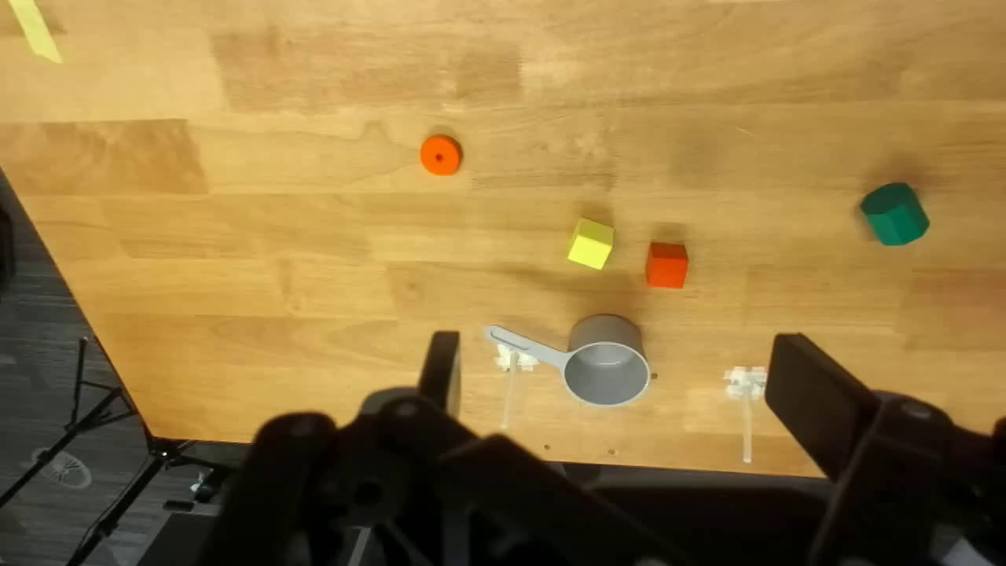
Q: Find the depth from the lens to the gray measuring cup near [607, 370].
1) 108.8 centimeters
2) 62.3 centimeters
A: 2
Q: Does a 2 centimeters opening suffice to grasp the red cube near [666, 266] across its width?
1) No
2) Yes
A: 1
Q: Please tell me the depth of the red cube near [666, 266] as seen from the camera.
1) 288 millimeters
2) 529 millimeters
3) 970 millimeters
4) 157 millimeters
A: 2
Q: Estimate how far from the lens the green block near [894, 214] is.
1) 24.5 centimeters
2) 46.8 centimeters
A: 2
